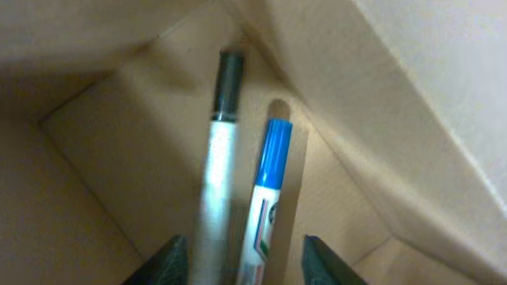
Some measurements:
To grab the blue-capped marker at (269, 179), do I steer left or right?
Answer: Right
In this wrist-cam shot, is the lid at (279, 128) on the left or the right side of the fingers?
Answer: Right
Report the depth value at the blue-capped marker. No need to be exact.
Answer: About 158 millimeters
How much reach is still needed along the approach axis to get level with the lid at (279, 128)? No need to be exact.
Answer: About 78 millimeters
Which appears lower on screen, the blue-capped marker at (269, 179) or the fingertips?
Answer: The fingertips
